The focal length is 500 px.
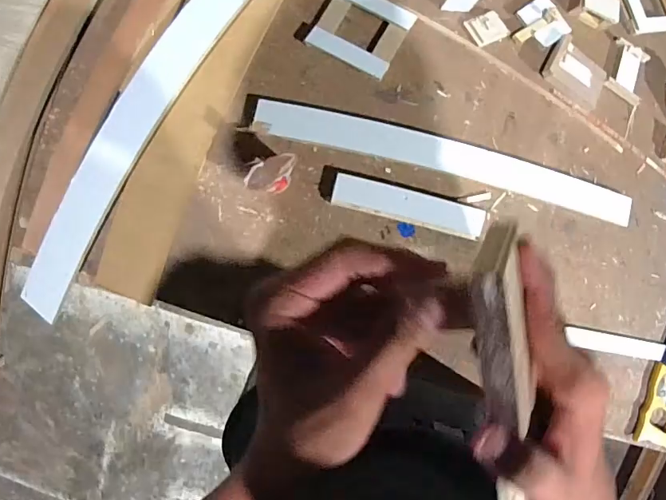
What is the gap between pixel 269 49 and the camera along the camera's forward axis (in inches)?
23.87

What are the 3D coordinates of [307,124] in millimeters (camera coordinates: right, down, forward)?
(-33, -158, 611)

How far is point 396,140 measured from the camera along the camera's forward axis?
624 mm

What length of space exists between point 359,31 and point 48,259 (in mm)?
498

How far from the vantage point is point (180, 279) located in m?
0.61

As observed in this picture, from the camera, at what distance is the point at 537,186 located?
636 millimetres

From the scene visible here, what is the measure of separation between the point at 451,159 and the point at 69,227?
49.8cm

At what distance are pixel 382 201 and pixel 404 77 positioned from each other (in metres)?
0.17

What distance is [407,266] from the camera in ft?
0.72

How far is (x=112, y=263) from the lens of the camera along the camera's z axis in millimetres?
598

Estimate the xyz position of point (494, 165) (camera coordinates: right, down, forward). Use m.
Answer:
(0.213, -0.118, 0.632)

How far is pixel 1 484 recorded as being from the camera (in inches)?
46.56

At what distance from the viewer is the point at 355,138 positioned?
61.6 cm

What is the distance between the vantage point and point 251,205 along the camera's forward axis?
24.46 inches

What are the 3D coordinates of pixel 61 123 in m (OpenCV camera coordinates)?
(-0.366, -0.178, 0.579)
